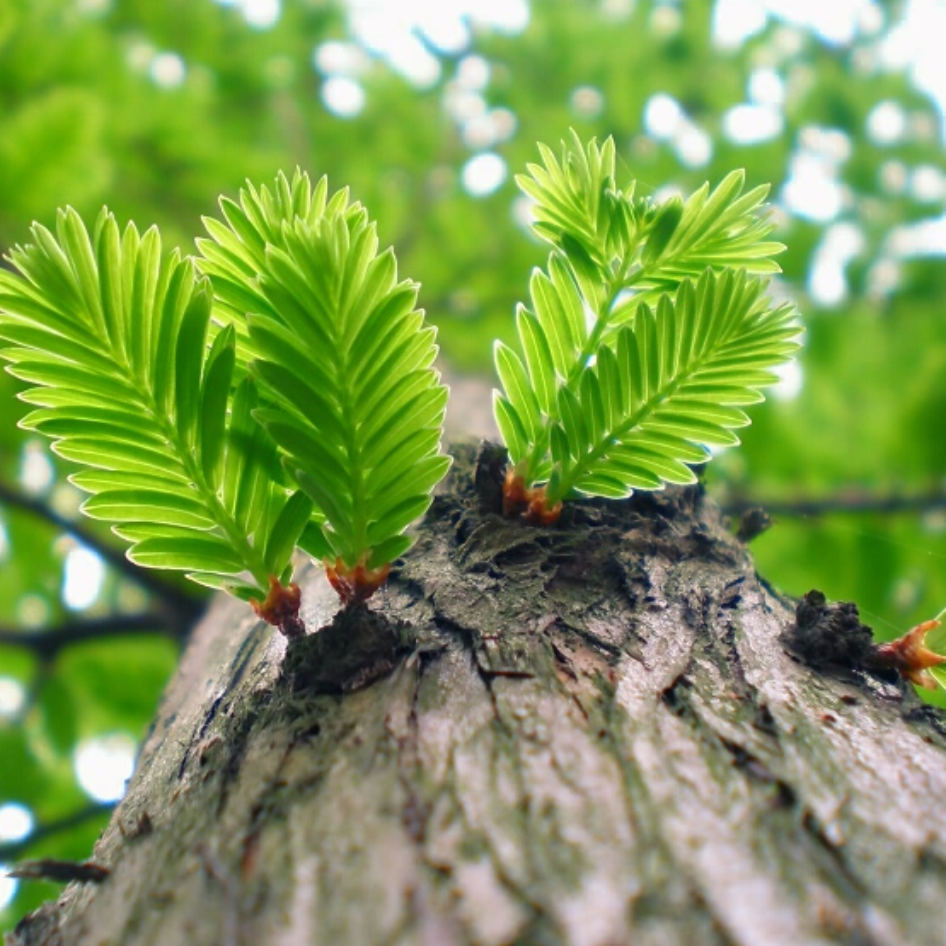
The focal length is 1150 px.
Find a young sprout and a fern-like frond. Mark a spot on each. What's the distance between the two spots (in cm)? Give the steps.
Young sprout: at (634, 334), depth ≈ 13.4 cm
Fern-like frond: at (147, 403), depth ≈ 13.0 cm
Gap in the image plane ≈ 5.7 cm
Depth gap = 13.4 - 13.0 = 0.4 cm
Straight-line distance = √(gap in the image plane² + depth gap²) = √(5.7² + 0.4²) = 5.7 cm
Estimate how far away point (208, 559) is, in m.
0.13
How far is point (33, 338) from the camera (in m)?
0.13
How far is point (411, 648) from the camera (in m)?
0.13
